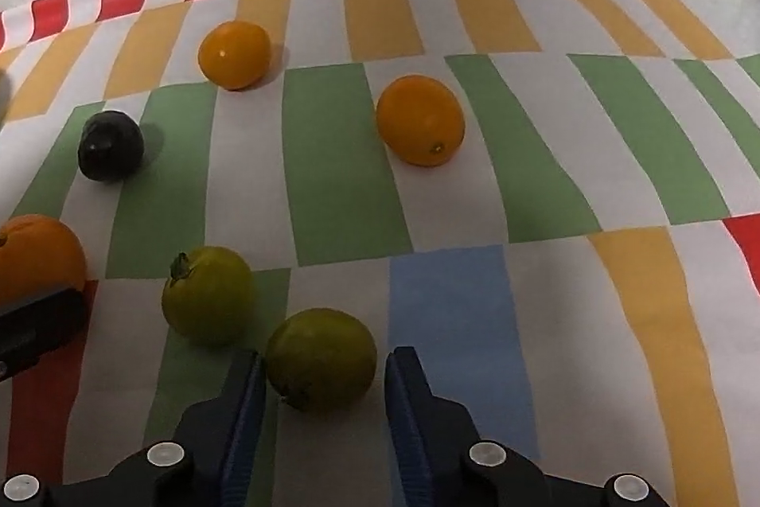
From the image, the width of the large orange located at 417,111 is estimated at 3.4 centimetres.
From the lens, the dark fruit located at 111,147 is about 17.9 centimetres away.
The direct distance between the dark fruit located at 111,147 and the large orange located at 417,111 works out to 11.7 centimetres.
